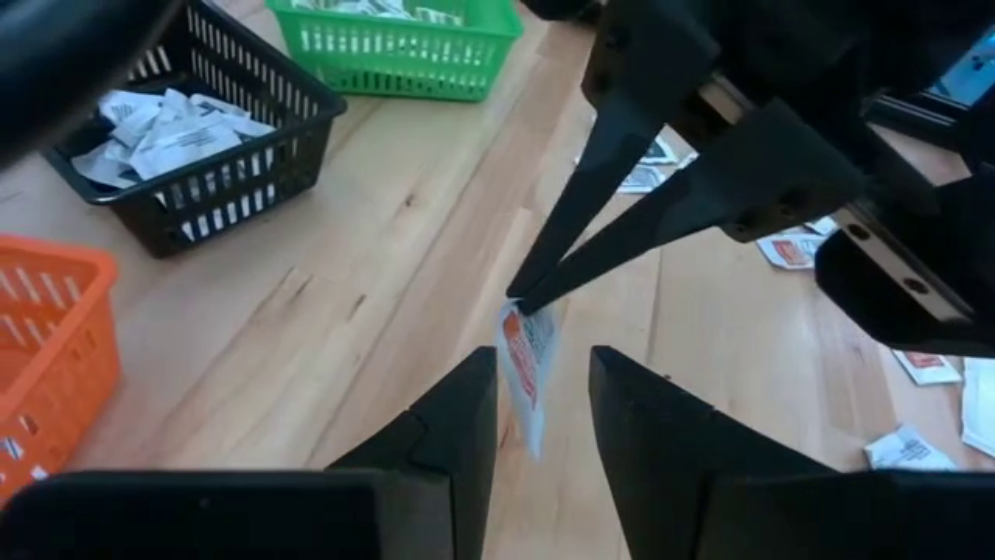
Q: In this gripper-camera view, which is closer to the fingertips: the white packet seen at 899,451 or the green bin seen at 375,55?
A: The white packet.
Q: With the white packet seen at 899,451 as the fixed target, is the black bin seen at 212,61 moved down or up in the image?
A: Down.
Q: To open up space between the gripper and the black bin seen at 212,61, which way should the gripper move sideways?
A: Right.
